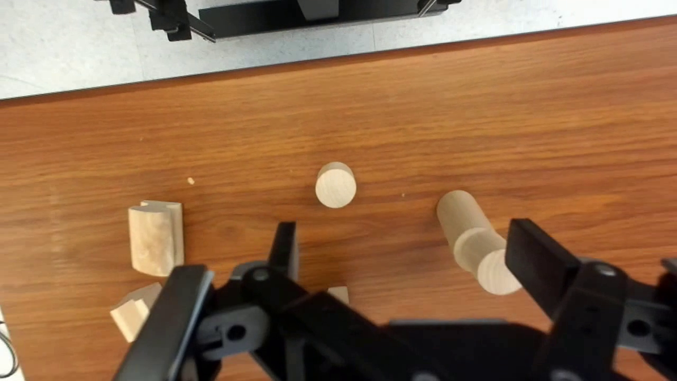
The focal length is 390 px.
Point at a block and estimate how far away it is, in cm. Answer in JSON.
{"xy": [336, 187], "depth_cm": 27.5}
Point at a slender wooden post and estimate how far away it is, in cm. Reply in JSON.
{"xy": [476, 243], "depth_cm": 24.0}
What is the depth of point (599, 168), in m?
0.301
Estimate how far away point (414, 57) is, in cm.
28.5
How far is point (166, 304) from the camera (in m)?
0.099
